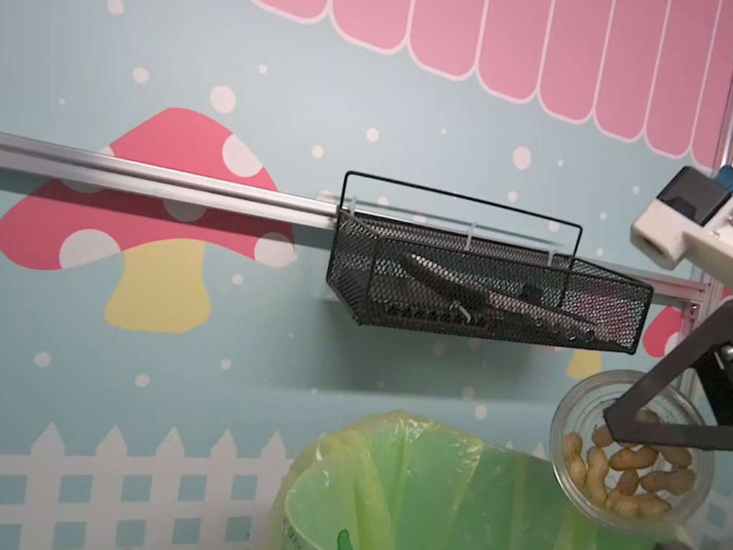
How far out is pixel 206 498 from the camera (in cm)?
59.1

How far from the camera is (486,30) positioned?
0.683m

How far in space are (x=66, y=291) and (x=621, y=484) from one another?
536 millimetres

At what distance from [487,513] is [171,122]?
486 mm

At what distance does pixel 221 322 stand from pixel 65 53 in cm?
29.8

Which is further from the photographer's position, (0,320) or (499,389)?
(499,389)

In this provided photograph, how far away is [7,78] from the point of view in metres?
0.507

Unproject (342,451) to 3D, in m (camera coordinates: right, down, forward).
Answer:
(-0.014, 0.105, 0.307)

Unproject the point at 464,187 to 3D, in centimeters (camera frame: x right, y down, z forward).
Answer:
(13.8, -11.2, 68.8)

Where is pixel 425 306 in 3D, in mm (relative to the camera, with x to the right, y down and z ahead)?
(60, 31, 483)

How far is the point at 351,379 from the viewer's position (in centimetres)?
64.8

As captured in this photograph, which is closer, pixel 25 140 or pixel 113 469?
pixel 25 140

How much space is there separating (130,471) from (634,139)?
0.845 metres

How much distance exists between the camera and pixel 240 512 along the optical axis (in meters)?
0.606

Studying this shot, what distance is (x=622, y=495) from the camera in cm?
24.2

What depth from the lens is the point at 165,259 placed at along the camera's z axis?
56.4 cm

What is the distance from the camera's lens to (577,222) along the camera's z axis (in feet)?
2.500

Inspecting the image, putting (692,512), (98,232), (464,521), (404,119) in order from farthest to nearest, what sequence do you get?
(404,119) > (98,232) > (464,521) > (692,512)

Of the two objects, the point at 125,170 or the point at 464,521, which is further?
the point at 125,170

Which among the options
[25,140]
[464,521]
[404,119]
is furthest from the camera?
[404,119]

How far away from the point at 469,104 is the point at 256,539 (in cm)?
60.4

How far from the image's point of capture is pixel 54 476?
0.535 m

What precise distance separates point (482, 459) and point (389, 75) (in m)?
0.461
